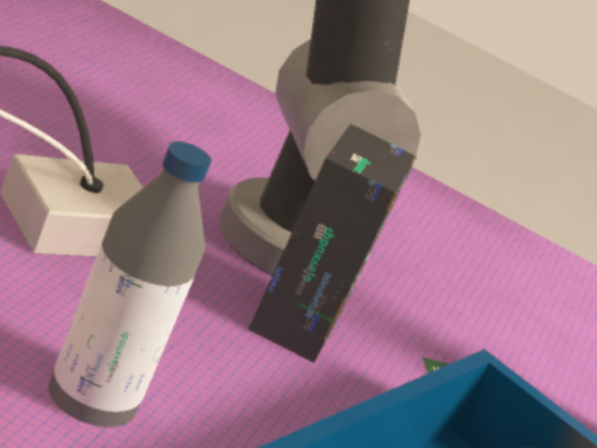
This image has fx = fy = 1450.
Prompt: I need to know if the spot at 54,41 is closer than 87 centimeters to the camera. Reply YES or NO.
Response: NO

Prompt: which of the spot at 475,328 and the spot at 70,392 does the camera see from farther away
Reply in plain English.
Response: I think the spot at 475,328.

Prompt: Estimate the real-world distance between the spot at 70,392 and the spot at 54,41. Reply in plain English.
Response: It's about 63.2 centimeters.

